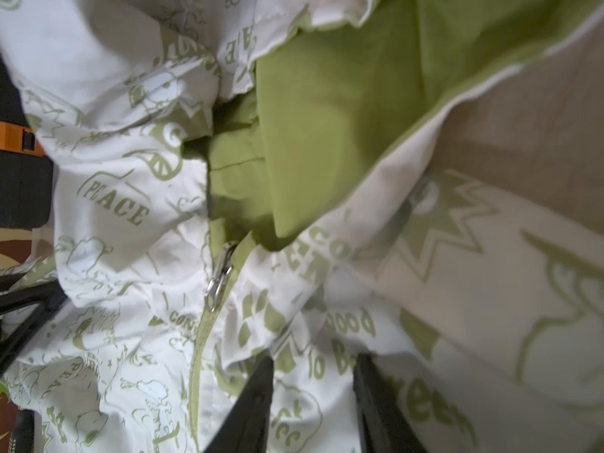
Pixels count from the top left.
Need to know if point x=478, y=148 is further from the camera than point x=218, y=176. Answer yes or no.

no

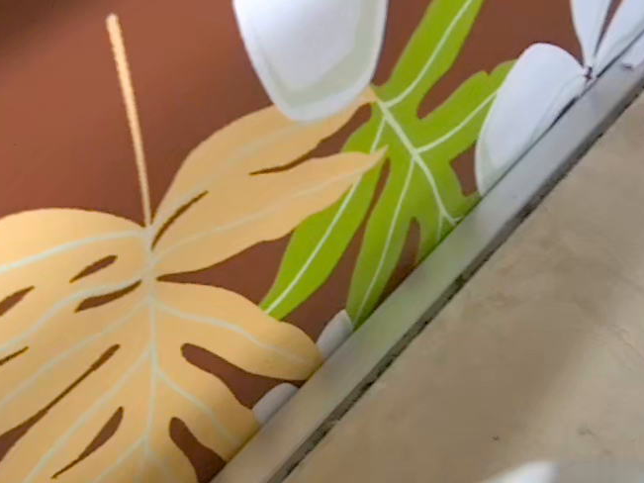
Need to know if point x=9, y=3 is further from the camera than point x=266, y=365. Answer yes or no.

no

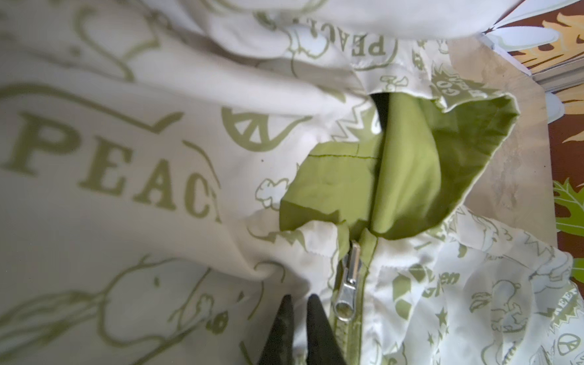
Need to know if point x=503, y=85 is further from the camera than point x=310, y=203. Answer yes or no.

yes

